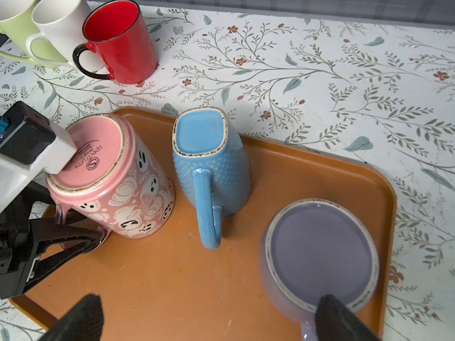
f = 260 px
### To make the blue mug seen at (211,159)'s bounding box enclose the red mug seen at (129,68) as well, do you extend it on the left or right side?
left

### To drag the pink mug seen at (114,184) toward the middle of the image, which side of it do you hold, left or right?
right

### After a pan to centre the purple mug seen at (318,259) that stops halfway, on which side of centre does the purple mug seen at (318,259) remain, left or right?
right

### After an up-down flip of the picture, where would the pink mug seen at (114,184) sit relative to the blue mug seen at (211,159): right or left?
left

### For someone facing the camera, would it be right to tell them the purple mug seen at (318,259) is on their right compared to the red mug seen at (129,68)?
no

